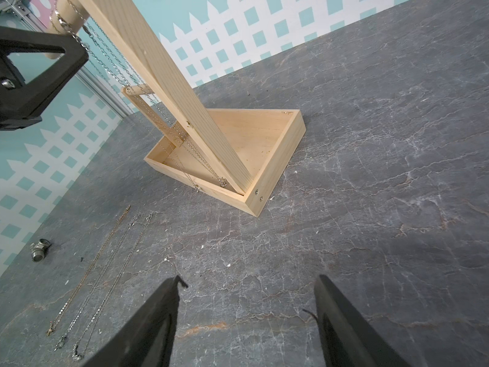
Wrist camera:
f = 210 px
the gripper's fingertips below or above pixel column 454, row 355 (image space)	above
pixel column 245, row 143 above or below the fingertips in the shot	above
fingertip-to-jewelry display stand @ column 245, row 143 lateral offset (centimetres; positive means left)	0.4
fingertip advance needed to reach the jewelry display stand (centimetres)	29.4
